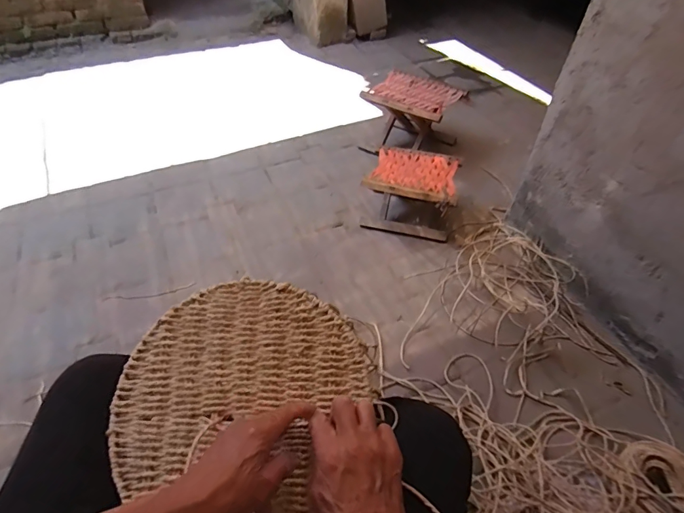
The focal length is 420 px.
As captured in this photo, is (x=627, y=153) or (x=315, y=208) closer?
(x=627, y=153)

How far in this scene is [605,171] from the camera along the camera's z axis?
1008 mm

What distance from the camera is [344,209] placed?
4.783 feet

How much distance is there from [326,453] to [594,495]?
2.437 ft

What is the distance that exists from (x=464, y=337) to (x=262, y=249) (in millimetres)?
661

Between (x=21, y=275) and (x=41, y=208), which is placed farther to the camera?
(x=41, y=208)

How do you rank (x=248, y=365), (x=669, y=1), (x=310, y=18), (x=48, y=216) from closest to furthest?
1. (x=248, y=365)
2. (x=669, y=1)
3. (x=48, y=216)
4. (x=310, y=18)

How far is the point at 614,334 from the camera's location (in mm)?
1137

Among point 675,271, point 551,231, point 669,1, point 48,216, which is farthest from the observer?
point 48,216

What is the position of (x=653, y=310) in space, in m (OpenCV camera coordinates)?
(0.760, 0.132, 1.017)

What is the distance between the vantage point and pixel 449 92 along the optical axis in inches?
63.12

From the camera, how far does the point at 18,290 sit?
1.208 metres

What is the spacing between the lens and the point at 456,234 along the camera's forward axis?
1364 millimetres

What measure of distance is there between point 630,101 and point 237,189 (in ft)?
3.845

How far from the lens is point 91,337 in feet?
3.600

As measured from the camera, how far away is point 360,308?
3.808 ft

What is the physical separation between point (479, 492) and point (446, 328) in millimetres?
413

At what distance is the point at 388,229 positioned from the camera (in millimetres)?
1382

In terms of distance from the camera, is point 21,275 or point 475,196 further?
point 475,196

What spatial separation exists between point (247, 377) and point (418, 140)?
1379mm

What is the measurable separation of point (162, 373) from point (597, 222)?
3.514 feet

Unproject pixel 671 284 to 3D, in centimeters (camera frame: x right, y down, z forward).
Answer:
(75.4, 6.4, 95.4)

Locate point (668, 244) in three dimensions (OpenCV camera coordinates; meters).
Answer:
(0.722, -0.027, 0.922)
